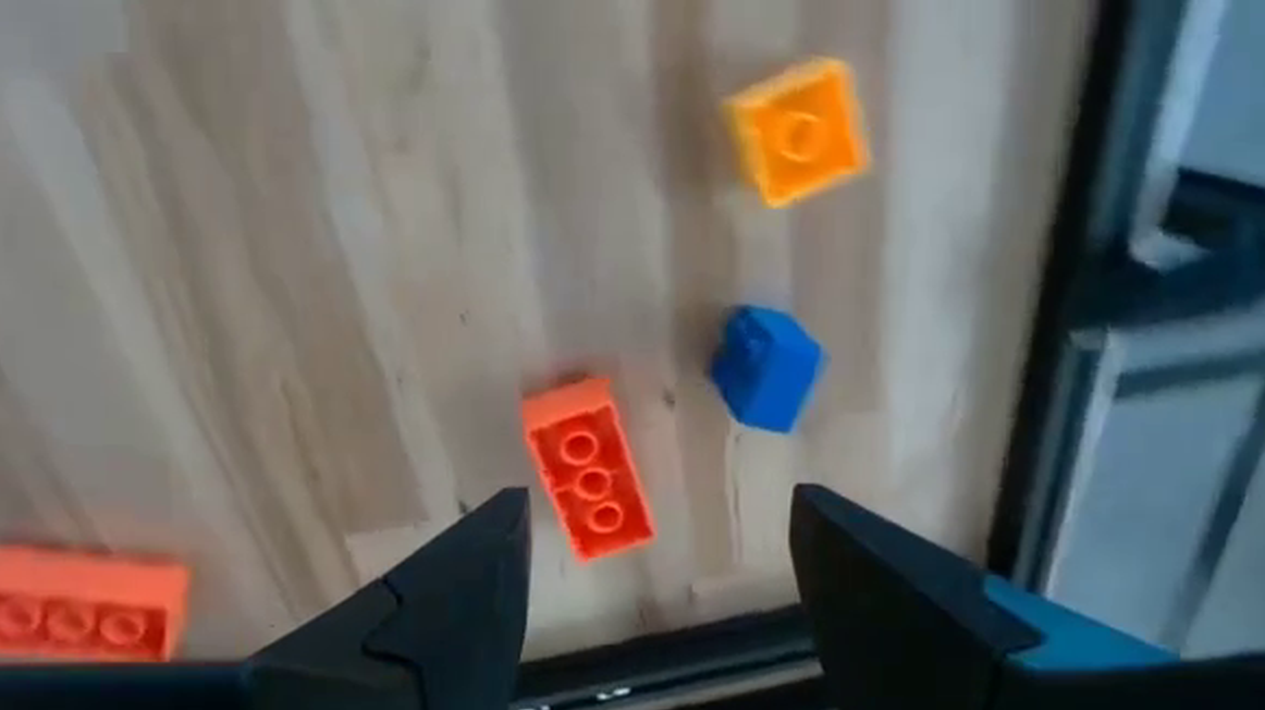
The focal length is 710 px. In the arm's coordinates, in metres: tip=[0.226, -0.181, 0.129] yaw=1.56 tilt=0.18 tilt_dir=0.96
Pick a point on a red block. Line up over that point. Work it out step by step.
Red block: at (586, 467)
Spot straight below the gripper: (566, 261)
Offset right in the picture ~ 0.004 m
Offset up in the picture ~ -0.068 m
Picture right, in the arm's axes = (cos(yaw), sin(yaw)) = (cos(1.56), sin(1.56)) = (0.011, 1.000)
Picture up, in the arm's axes = (-sin(yaw), cos(yaw)) = (-1.000, 0.011)
Move = offset right * picture right + offset up * picture up = 0.004 * (0.011, 1.000) + (-0.068) * (-1.000, 0.011) = (0.068, 0.003) m
New position = tip + move = (0.226, -0.181) + (0.068, 0.003) = (0.294, -0.178) m
Distance to move = sqrt(0.068**2 + 0.003**2) = 0.068 m
Lined up before moving (within 0.02 m)? 0.068 >= 0.02, so no
